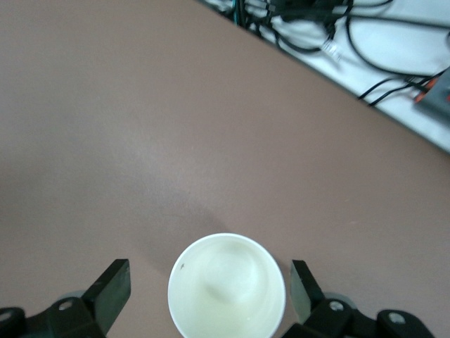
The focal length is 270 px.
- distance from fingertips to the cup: 104mm.
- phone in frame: No.
